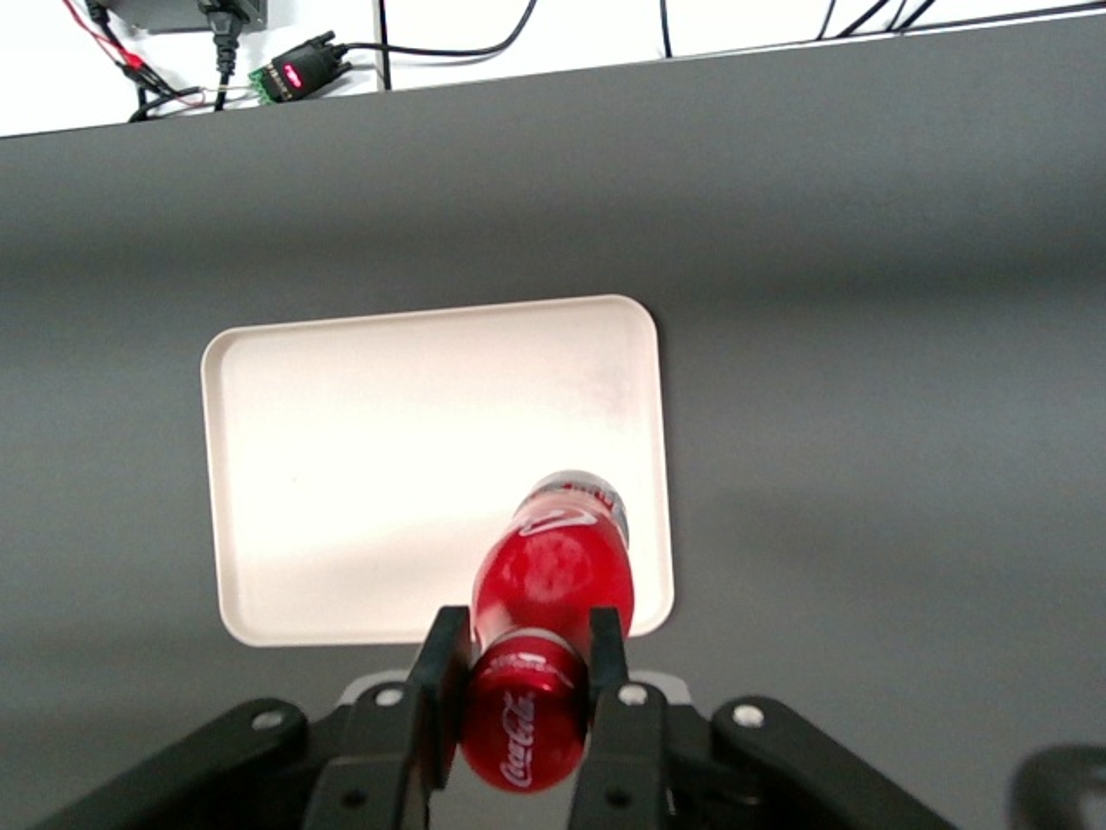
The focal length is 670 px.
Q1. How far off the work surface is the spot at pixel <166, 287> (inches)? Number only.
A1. 0.0

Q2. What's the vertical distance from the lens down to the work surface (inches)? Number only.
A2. 20.9

